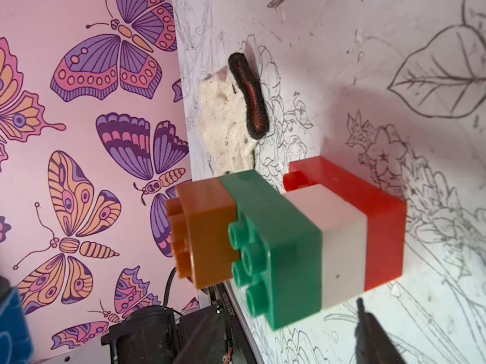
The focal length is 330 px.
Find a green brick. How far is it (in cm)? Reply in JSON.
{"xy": [273, 235], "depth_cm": 10.7}
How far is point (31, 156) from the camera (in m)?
0.56
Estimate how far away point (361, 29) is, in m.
0.13
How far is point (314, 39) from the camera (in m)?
0.17
